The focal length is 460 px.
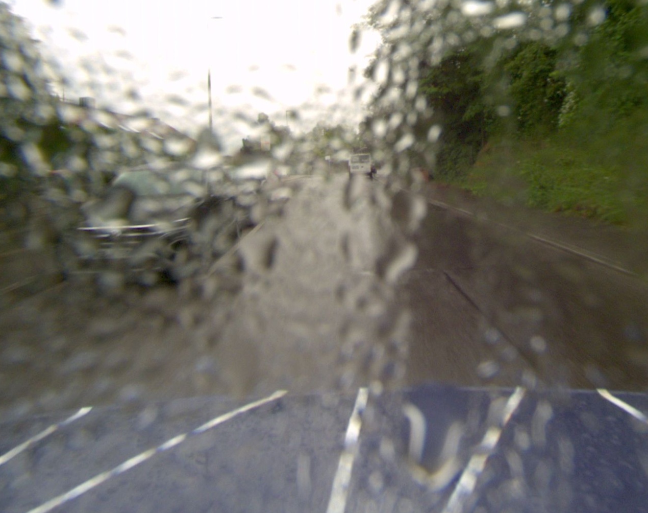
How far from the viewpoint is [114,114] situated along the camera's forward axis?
3826cm

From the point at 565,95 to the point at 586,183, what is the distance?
9.48ft

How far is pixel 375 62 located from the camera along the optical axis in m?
21.8

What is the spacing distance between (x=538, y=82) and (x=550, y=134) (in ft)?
5.13

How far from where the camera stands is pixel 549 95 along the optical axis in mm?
10475

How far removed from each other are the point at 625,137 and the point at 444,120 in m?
14.1

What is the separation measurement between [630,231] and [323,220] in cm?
728

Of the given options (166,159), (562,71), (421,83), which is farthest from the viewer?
(421,83)

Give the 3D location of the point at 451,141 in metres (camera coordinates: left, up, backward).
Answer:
(-6.04, 5.29, -20.58)

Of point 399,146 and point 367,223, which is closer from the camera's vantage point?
point 367,223

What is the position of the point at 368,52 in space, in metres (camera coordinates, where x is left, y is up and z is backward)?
(-2.27, 10.03, -21.50)

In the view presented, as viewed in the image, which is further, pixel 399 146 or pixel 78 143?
pixel 399 146

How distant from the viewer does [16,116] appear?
734 cm

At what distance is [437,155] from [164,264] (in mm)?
18211

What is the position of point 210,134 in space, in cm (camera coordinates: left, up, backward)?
(484, 533, -2010)

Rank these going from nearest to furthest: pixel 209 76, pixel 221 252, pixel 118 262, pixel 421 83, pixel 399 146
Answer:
pixel 118 262, pixel 221 252, pixel 421 83, pixel 209 76, pixel 399 146

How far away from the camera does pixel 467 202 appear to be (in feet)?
47.1

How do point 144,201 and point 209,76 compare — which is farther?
point 209,76

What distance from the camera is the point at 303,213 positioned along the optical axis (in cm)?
1449

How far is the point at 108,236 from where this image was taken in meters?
5.68

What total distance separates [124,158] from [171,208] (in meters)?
5.87

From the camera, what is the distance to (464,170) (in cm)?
1918

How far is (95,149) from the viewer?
10.3 m
